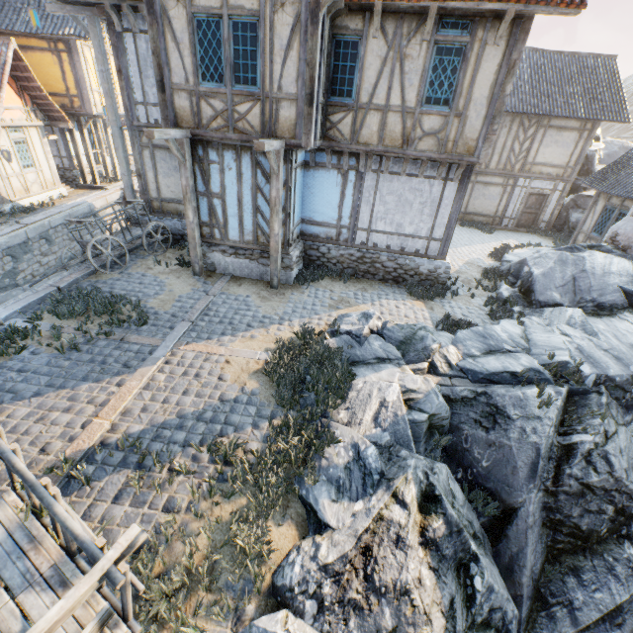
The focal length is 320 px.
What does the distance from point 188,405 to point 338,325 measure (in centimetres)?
360

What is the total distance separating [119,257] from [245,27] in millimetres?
7823

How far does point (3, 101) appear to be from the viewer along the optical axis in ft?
40.3

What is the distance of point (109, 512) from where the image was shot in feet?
13.6

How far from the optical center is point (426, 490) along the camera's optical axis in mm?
4586

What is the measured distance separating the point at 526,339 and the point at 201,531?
8408 millimetres

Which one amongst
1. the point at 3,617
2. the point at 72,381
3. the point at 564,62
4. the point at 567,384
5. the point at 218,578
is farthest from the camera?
the point at 564,62

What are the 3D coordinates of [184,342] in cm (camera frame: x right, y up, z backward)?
(-304, -60, -728)

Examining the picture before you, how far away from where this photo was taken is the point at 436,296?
33.3ft

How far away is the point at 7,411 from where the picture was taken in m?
5.32

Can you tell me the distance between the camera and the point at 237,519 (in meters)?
4.04

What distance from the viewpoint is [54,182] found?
1667 cm

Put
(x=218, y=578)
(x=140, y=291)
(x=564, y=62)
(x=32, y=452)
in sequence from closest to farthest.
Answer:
(x=218, y=578)
(x=32, y=452)
(x=140, y=291)
(x=564, y=62)

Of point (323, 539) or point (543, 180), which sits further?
point (543, 180)

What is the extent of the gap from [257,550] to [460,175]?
10089mm

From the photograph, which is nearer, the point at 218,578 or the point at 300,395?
the point at 218,578

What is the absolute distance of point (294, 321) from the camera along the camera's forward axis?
8430mm

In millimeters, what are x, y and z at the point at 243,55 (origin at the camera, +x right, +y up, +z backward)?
(-1692, 6066, -7367)

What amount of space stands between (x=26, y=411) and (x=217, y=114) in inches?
302

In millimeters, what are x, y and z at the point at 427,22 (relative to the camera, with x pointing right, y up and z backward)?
(2524, 6675, -7180)

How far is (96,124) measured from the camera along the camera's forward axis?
19.7 metres

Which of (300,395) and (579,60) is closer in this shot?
(300,395)

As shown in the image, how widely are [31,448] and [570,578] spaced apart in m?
10.5
